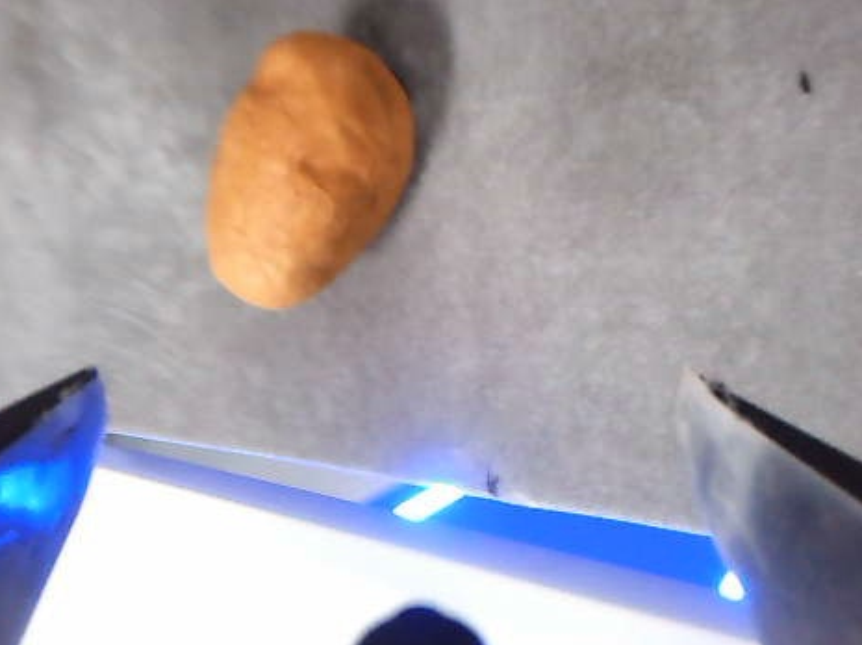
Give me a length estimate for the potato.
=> I make the potato about 9.0 cm.
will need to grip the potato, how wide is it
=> It measures about 6.1 cm.
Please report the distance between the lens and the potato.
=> Estimated at 25.2 cm.
